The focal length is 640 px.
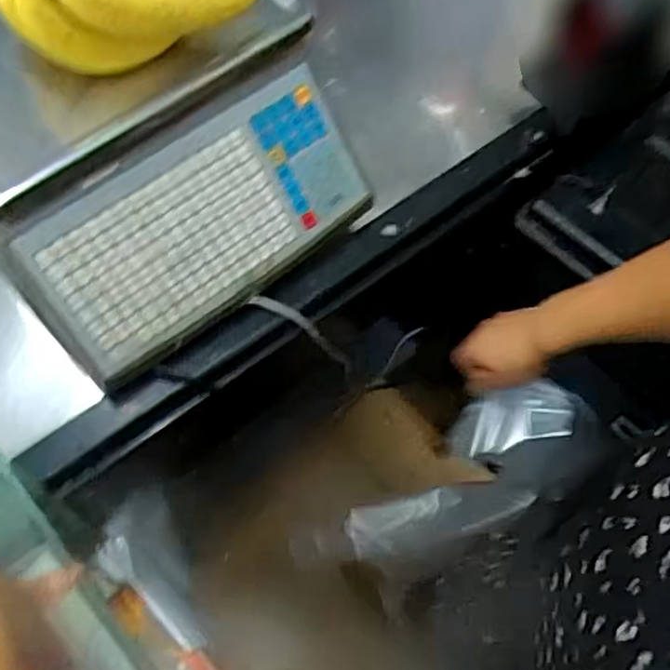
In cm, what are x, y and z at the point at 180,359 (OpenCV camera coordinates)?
(-14.2, 2.3, 57.9)

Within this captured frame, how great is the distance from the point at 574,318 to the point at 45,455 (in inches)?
17.91

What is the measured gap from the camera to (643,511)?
0.257 metres

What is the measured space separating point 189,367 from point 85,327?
0.327ft

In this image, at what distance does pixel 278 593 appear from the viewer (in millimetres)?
1257

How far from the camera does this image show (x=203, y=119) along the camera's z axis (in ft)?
1.819

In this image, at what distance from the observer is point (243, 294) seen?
1.969 feet

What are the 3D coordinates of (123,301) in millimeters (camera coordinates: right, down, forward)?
(-181, -29, 540)

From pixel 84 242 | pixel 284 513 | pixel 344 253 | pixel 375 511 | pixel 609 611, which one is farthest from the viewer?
pixel 284 513

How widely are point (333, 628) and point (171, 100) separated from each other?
106.1 centimetres

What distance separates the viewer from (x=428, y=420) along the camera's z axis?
4.522ft

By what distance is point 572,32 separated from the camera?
2.365 ft

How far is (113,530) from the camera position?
68.0 centimetres

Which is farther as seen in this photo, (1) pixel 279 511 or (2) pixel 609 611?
(1) pixel 279 511

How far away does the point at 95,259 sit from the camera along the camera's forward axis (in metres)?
0.524

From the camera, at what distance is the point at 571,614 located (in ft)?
0.920

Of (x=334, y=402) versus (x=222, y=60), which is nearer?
(x=222, y=60)

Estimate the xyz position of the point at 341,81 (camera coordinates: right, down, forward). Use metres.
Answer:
(0.004, -0.310, 0.824)

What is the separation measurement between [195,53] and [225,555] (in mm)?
985

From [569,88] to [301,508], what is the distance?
904 mm

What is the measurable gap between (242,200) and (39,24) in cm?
20.4

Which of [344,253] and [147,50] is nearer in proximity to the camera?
[147,50]

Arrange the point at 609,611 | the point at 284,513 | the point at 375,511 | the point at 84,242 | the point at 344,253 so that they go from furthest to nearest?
the point at 284,513 > the point at 375,511 > the point at 344,253 > the point at 84,242 > the point at 609,611
